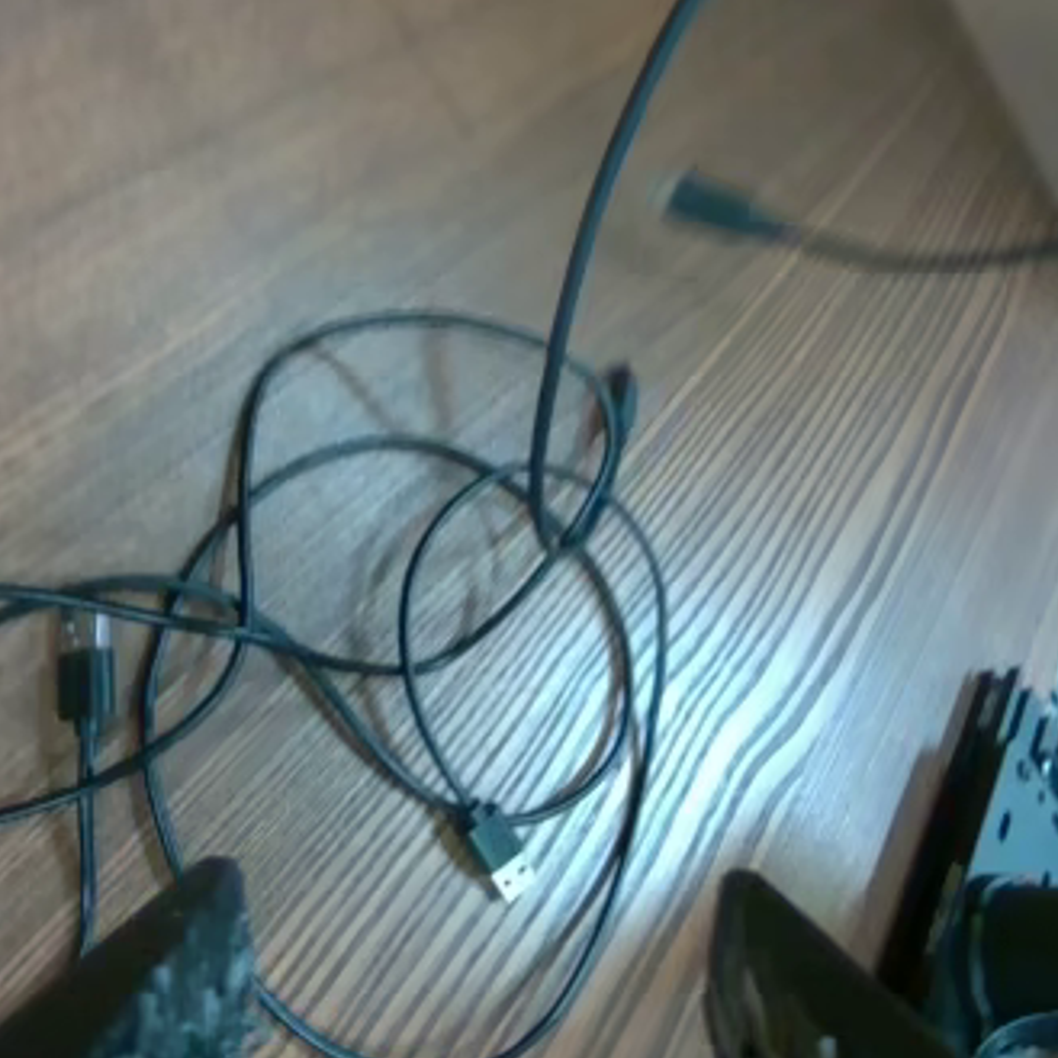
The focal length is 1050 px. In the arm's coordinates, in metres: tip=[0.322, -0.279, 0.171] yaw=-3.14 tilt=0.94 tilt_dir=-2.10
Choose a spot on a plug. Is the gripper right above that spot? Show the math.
Plug: pixel (480, 821)
Going straight down, the gripper lands at: (25, 889)
Gap right in the picture ≈ 0.127 m
Gap up in the picture ≈ 0.021 m
Picture right, in the arm's axes = (cos(yaw), sin(yaw)) = (cos(-3.14), sin(-3.14)) = (-1.000, -0.002)
Picture up, in the arm's axes = (-sin(yaw), cos(yaw)) = (0.002, -1.000)
Move = gap right × picture right + gap up × picture up = 0.127 × (-1.000, -0.002) + 0.021 × (0.002, -1.000) = (-0.127, -0.021) m
Goal = tip + move = (0.322, -0.279) + (-0.127, -0.021) = (0.195, -0.300) m
Distance to move = √((-0.127)² + (-0.021)²) = 0.129 m
Lined up (within 0.02 m)? 0.129 ≥ 0.02, so no
